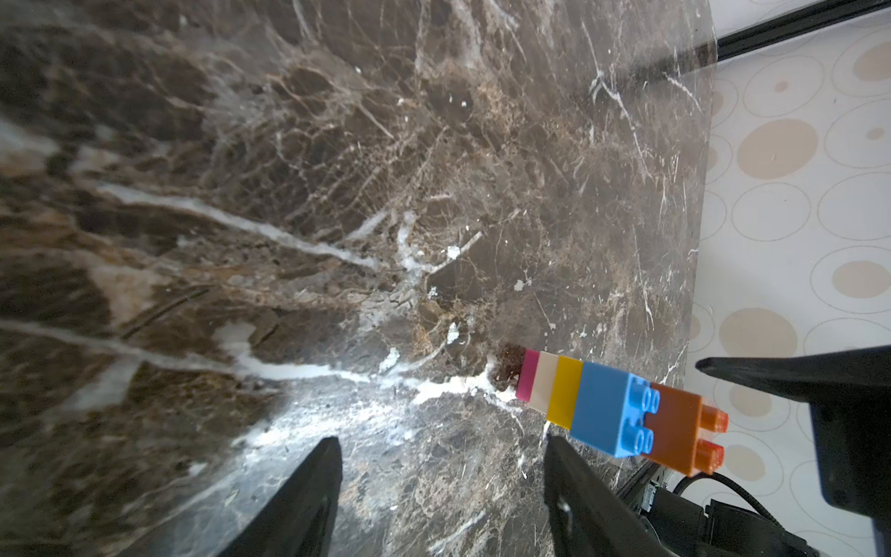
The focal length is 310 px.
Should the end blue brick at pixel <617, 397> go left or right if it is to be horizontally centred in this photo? left
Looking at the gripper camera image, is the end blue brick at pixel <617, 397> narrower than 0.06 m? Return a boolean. true
